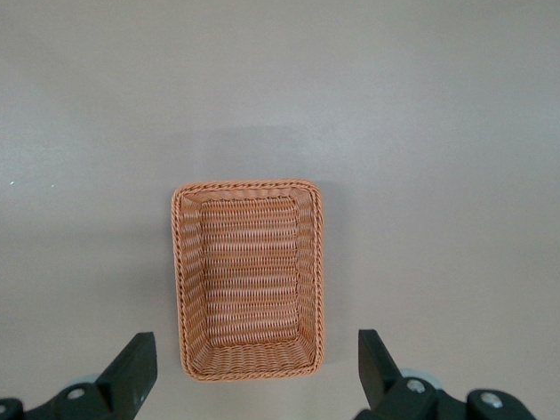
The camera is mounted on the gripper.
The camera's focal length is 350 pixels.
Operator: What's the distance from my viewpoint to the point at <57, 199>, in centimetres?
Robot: 60.0 cm or so.
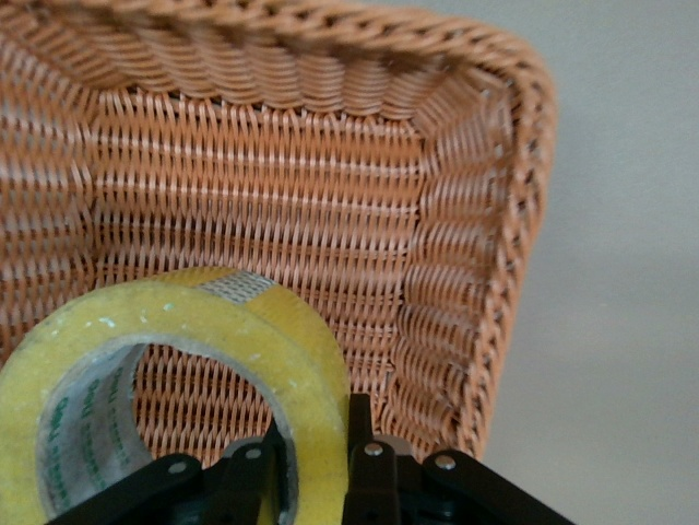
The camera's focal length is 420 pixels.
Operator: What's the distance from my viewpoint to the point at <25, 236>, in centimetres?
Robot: 19.6 cm or so.
